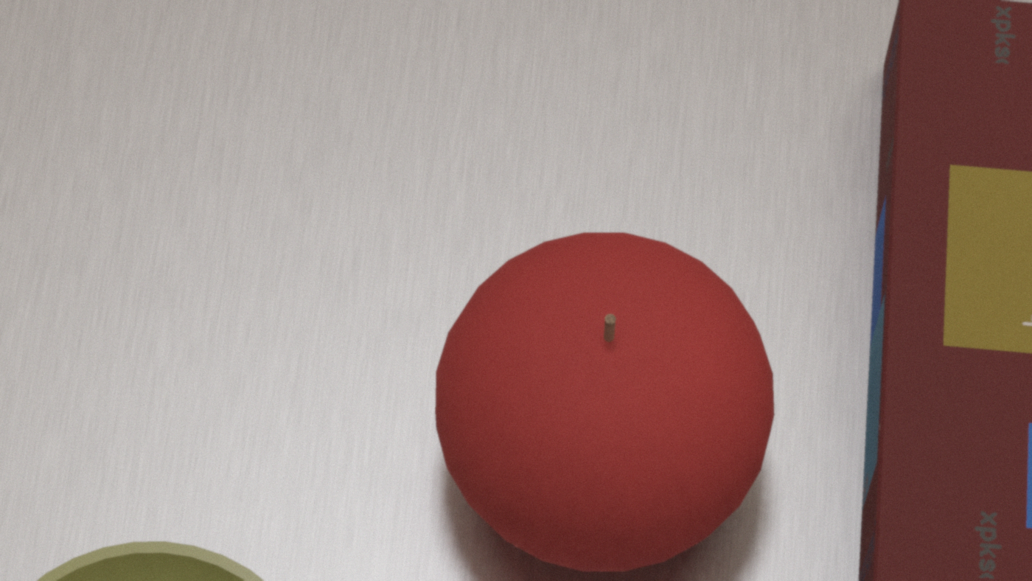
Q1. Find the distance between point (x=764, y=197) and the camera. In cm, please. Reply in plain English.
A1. I'd say 79.2 centimeters.

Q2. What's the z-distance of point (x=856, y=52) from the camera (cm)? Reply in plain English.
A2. Roughly 81.1 centimeters from the viewpoint.

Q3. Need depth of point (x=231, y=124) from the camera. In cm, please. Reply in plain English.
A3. It's 80.1 centimeters away.

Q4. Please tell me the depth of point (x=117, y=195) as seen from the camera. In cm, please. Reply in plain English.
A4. Close to 79.2 centimeters.

